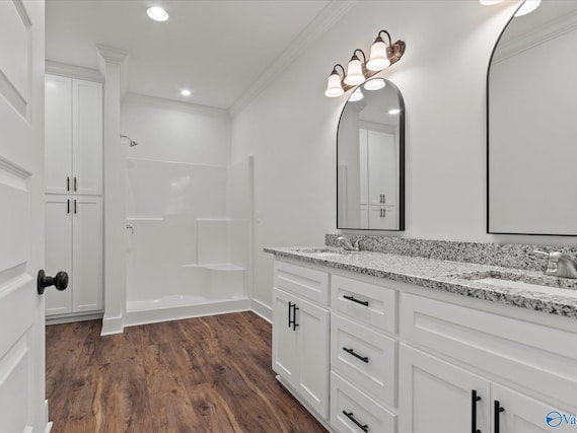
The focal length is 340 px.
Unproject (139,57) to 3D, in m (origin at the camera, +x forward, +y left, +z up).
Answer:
(3.20, 1.43, 1.52)

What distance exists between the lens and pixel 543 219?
4.40 feet

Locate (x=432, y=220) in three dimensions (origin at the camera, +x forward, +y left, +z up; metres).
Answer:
(1.78, -0.76, -0.02)

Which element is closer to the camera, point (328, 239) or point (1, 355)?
point (1, 355)

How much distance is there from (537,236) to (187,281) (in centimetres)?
369

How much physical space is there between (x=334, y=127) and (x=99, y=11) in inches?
77.3

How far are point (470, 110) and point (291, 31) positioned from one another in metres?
1.78

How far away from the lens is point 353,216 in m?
2.33

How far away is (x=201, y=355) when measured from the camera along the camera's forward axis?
2.62 m

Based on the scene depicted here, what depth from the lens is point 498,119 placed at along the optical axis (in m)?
1.47

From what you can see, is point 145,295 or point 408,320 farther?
point 145,295

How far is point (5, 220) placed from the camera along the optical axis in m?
0.56

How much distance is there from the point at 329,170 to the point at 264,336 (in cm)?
160

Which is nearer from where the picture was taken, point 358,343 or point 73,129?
point 358,343

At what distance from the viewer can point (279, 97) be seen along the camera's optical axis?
3380 millimetres

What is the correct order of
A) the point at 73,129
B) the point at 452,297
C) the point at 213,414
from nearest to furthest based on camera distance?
the point at 452,297
the point at 213,414
the point at 73,129

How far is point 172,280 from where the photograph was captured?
4144 mm

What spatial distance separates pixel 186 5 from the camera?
7.99 feet

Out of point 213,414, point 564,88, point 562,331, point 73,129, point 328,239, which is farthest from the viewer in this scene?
point 73,129

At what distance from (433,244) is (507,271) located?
43 centimetres

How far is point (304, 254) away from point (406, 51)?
1.31m

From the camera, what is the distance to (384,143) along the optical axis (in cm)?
209

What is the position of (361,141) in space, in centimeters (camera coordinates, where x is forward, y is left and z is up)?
(228, -49, 51)
